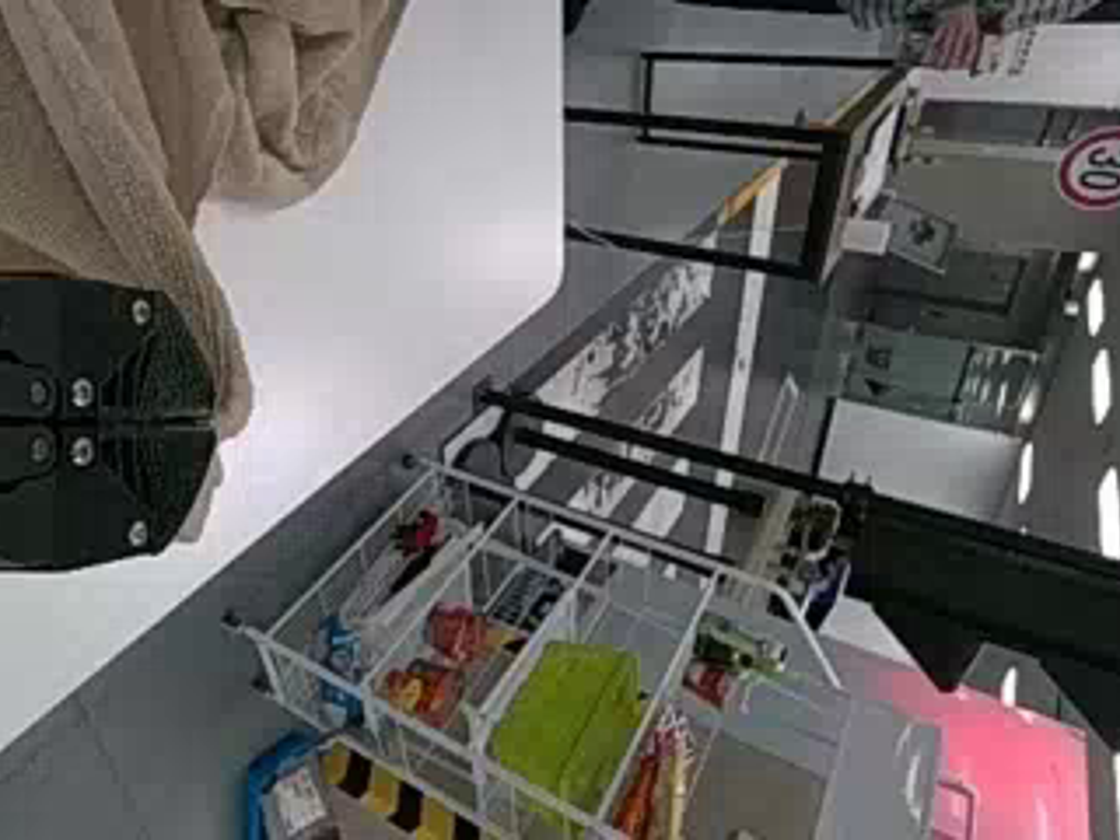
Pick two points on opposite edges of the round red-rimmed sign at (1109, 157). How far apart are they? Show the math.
True size ≈ 48.1 cm
Edges: (1109, 127), (1109, 208)
Size in the image = 208 - 127 = 81 px
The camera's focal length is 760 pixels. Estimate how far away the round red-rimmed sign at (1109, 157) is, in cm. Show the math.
Distance from the camera = focal length × true size / size in the image = 760 × 48.1 / 81 = 451.3 cm
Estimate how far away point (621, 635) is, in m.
2.010
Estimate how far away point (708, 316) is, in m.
4.542
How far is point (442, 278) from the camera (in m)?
0.705
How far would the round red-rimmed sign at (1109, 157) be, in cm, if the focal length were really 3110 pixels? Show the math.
Distance from the camera = focal length × true size / size in the image = 3110 × 48.1 / 81 = 1846.8 cm
